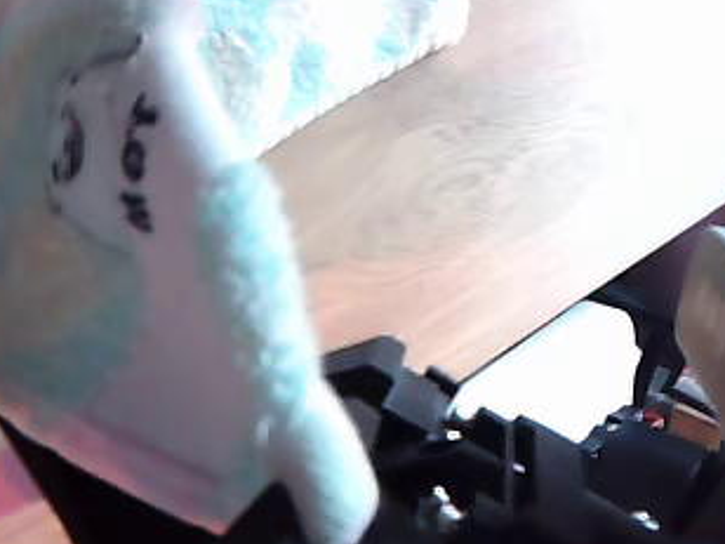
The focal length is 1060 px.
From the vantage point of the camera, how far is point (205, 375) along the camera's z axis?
127 mm

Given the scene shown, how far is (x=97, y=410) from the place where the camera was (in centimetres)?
14.9

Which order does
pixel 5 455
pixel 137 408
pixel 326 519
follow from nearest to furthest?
pixel 326 519
pixel 137 408
pixel 5 455

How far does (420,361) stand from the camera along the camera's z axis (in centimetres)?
45.8

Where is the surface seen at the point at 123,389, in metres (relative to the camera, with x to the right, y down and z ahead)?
(-0.033, 0.016, 0.144)

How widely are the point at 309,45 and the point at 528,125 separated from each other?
147 mm

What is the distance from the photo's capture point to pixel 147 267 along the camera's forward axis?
0.449 feet

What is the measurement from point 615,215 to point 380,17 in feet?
0.74

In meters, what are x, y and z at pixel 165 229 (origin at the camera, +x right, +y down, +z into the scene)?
(-0.025, -0.005, 0.132)

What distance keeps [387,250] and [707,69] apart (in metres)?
0.25

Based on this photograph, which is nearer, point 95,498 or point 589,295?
point 95,498

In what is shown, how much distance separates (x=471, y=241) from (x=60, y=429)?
0.32 m

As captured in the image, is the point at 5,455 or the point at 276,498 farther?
the point at 5,455

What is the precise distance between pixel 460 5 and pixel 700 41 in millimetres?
208

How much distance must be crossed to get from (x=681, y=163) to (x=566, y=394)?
0.14 meters

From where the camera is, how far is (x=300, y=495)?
0.12 meters

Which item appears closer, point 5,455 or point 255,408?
point 255,408

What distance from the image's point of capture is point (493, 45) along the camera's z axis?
0.43 metres

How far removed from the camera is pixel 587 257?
0.54 meters

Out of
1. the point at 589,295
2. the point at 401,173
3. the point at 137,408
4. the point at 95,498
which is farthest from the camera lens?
the point at 589,295

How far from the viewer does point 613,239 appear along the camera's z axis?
0.56 meters

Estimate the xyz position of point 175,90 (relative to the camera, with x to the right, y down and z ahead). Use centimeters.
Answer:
(-2.3, -2.3, 13.1)

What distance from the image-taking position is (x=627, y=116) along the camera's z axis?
1.726ft
